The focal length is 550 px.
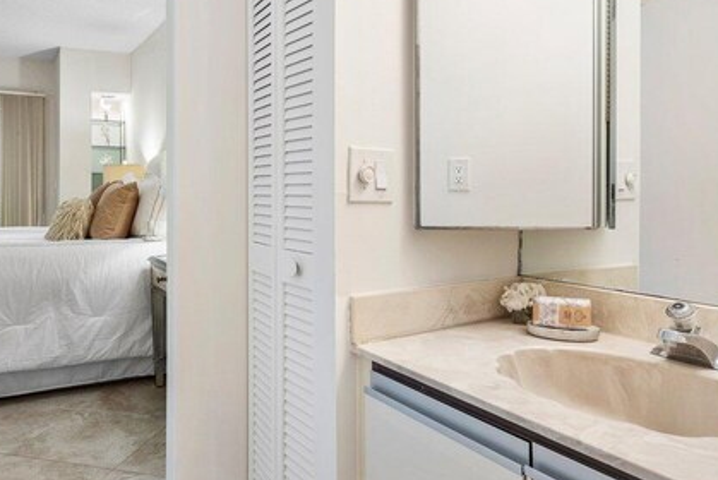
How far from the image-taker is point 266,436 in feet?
5.25

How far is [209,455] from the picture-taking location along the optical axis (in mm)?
1676

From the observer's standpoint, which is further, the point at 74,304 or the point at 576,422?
the point at 74,304

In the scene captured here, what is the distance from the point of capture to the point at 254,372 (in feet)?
5.50

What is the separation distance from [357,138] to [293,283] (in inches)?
16.4

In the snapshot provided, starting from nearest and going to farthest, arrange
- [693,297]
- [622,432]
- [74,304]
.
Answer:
[622,432] < [693,297] < [74,304]

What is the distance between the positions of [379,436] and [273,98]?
887 mm

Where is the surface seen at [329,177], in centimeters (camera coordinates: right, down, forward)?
(-7, -14, 122)

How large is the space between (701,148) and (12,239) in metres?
3.57

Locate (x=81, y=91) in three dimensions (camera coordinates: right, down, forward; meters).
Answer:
(-2.82, -1.50, 5.23)

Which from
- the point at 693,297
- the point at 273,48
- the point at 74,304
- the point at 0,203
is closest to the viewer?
the point at 693,297

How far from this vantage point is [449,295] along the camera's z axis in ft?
4.65

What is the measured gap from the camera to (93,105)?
17.4ft

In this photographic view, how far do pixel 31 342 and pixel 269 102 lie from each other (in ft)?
7.34

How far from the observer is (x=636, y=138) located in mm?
1352

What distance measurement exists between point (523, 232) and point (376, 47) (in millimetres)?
679

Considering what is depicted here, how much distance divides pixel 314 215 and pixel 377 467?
56 cm

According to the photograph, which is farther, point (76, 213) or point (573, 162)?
point (76, 213)

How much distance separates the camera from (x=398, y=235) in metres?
1.33

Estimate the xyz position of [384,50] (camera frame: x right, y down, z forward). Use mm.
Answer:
(57, -445, 1271)

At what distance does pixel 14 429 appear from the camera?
8.38 feet

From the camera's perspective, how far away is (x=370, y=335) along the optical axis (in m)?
1.27

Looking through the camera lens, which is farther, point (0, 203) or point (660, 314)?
point (0, 203)
